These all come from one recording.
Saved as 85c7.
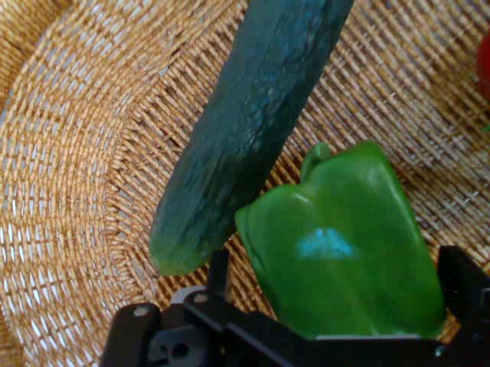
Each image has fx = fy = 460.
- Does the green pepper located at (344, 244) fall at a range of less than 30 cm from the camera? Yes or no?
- yes
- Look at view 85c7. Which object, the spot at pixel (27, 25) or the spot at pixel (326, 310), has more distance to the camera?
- the spot at pixel (27, 25)
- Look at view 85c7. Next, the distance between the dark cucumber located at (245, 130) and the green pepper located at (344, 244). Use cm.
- 6.2 cm
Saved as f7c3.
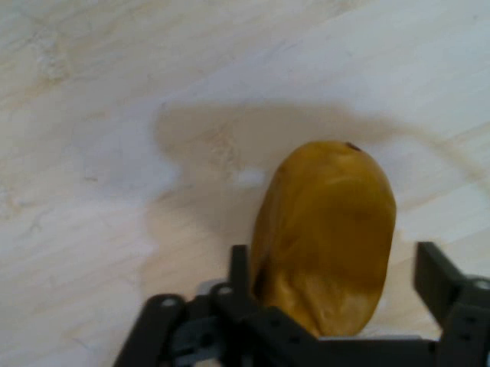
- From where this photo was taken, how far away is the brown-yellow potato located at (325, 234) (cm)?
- 17.4 cm
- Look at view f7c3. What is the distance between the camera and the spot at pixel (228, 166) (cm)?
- 22.8 cm
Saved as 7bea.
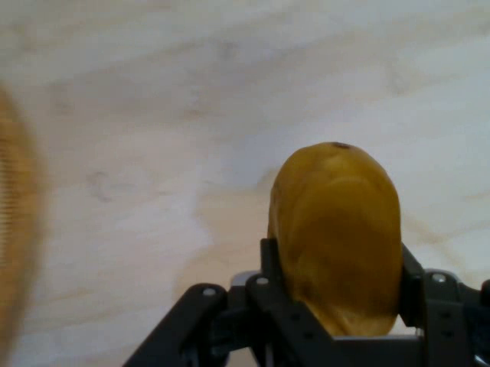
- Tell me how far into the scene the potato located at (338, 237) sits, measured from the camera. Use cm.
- 14.7 cm
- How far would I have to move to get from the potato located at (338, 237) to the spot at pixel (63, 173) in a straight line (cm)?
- 24.9 cm
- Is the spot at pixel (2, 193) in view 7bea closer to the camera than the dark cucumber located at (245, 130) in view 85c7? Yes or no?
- no
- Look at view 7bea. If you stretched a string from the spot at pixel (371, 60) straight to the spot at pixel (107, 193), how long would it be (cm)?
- 20.4 cm
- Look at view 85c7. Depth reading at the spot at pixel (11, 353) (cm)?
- 20.3 cm
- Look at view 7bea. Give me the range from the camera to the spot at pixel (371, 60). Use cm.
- 31.1 cm
